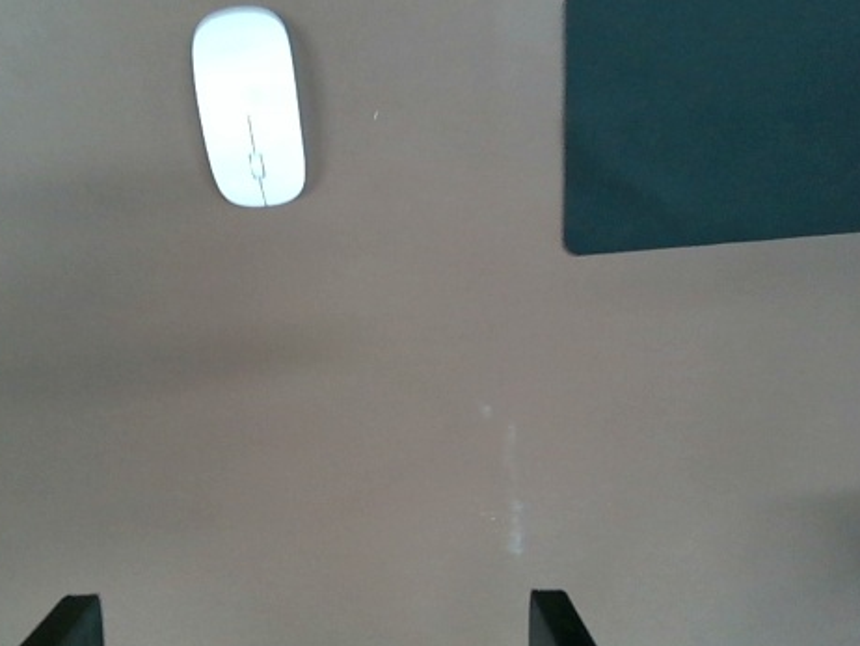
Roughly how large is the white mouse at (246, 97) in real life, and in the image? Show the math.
True size ≈ 11.4 cm
Edges: (235, 7), (260, 205)
Size in pixels = √((260 - 235)² + (205 - 7)²) = 200 px
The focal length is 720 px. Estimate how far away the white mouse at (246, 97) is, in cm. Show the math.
Depth = focal length × true size / size in pixels = 720 × 11.4 / 200 = 41.0 cm
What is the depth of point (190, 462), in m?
0.532
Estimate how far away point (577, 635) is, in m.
0.127
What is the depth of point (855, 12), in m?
0.418
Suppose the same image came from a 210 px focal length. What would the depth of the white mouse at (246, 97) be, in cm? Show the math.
Depth = focal length × true size / size in pixels = 210 × 11.4 / 200 = 12.0 cm
